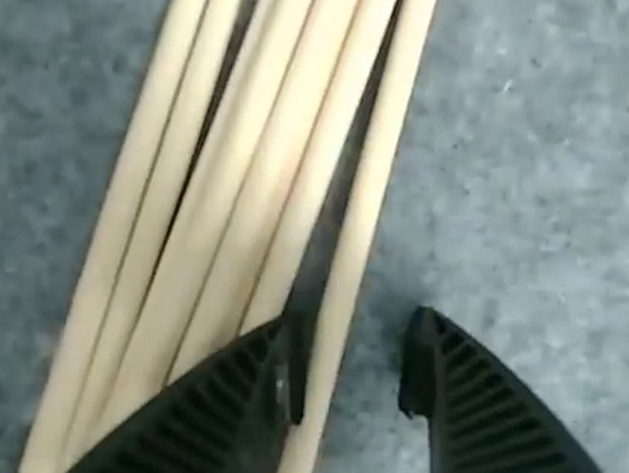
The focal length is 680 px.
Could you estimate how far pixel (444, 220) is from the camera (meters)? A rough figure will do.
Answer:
0.12 meters.
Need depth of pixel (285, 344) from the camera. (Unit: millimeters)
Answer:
113 millimeters.
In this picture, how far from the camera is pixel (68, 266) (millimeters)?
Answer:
123 millimeters.
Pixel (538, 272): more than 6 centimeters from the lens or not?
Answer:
Yes.
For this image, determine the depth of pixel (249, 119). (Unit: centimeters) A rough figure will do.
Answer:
12 centimeters.
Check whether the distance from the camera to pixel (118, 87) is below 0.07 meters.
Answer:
No.
